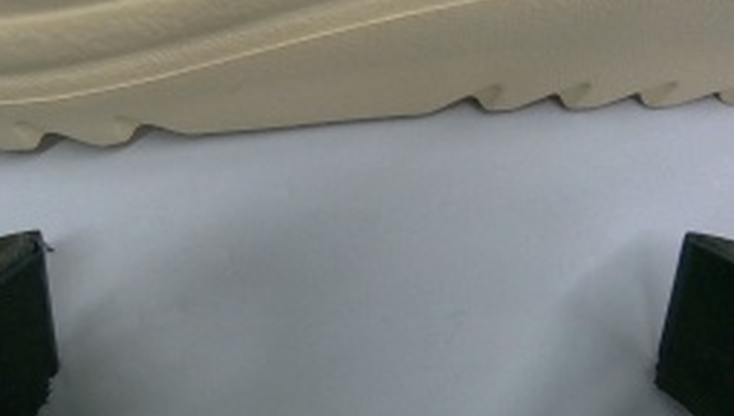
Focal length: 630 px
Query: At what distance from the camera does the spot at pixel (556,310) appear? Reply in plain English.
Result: Relative to the camera, the spot at pixel (556,310) sits at a depth of 12.0 centimeters.
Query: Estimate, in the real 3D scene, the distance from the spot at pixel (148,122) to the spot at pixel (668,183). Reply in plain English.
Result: Going straight from the spot at pixel (148,122) to the spot at pixel (668,183) covers 10.4 centimeters.
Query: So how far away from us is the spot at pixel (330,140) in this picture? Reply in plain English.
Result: The spot at pixel (330,140) lies at roughly 13.1 centimeters from the camera.
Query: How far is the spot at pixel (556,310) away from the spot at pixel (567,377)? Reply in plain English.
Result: Straight-line distance, the spot at pixel (556,310) to the spot at pixel (567,377): 1.2 centimeters.
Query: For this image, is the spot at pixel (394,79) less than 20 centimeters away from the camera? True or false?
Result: True.
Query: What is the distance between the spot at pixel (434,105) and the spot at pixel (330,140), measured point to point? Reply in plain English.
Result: The segment joining the spot at pixel (434,105) and the spot at pixel (330,140) has a length of 2.2 centimeters.
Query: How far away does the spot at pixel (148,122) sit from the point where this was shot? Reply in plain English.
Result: The camera is separated from the spot at pixel (148,122) by 11.5 centimeters.
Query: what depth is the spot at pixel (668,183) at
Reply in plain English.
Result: The spot at pixel (668,183) lies at roughly 13.3 centimeters from the camera.
